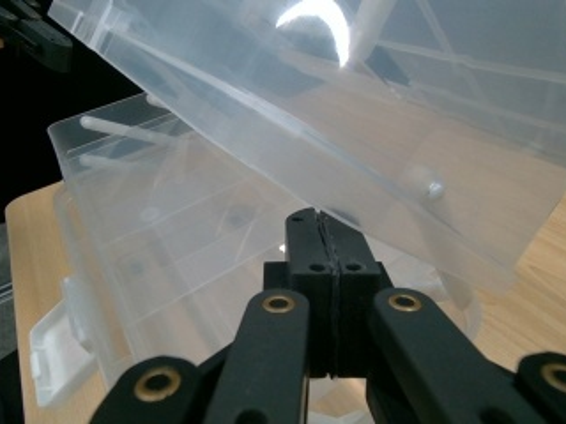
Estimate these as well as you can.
Operator: Report the depth value at point column 365, row 249. Reply in plain English.
Robot: Relative to the camera, point column 365, row 249 sits at a depth of 88 mm.
Operator: Tell me the distance from the viewpoint to point column 501, row 341. Reply in plain English.
Robot: The z-distance from the camera to point column 501, row 341 is 292 mm.
Operator: If you measured from the camera, would point column 53, row 347 or point column 253, row 301 be closer? Reply in plain English.
Robot: Looking at point column 53, row 347 and point column 253, row 301, what sits nearer the lens is point column 253, row 301.
Operator: Let me know the depth of point column 84, row 377. Reply in plain English.
Robot: The scene depth at point column 84, row 377 is 228 mm.
Operator: Compute the depth of point column 379, row 195 in camera coordinates. Reply in plain English.
Robot: In camera coordinates, point column 379, row 195 has a depth of 95 mm.
Operator: depth from camera for point column 388, row 373
Reply in plain English.
Robot: Point column 388, row 373 is at a depth of 69 mm.
Operator: How distant is point column 253, row 301 from point column 84, row 377? Reply in plain English.
Robot: The direct distance between point column 84, row 377 and point column 253, row 301 works out to 210 mm.
